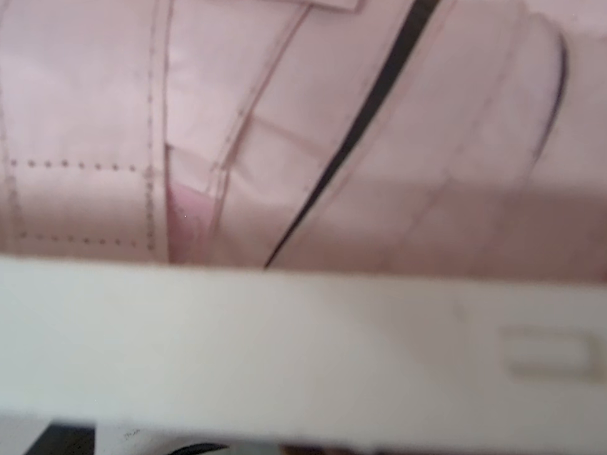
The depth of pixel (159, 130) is 7.1 cm.
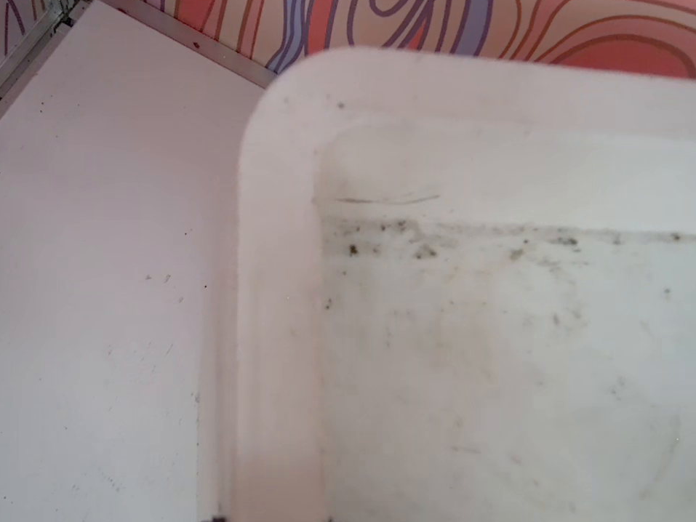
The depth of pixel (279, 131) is 9.2 cm.
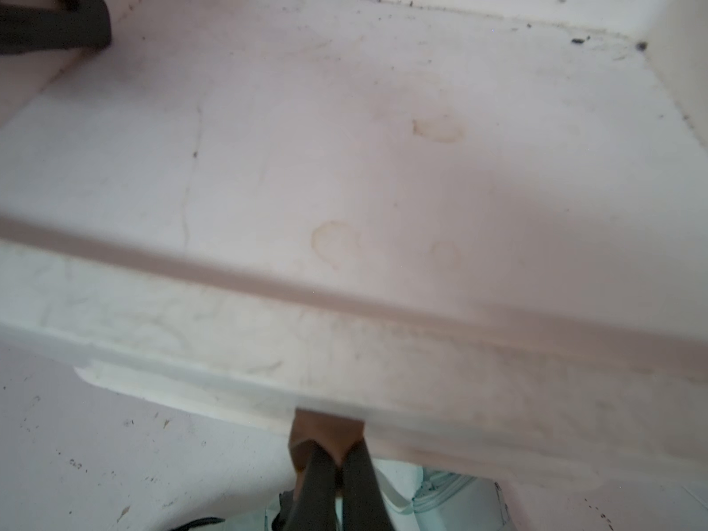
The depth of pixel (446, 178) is 8.4 cm.
